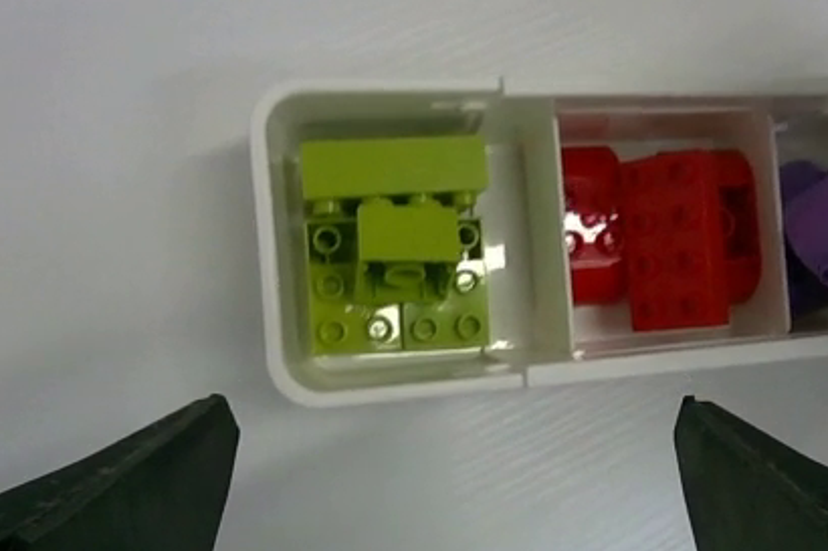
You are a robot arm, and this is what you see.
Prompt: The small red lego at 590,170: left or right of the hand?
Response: right

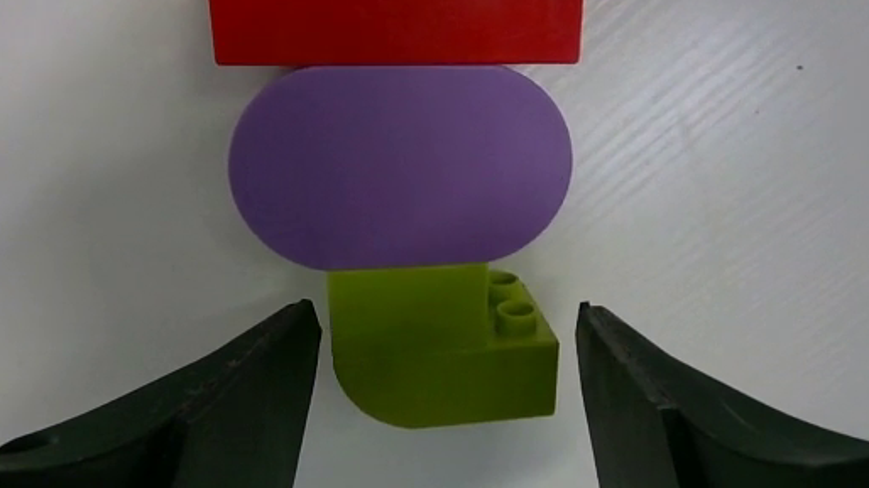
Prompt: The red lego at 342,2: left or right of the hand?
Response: left

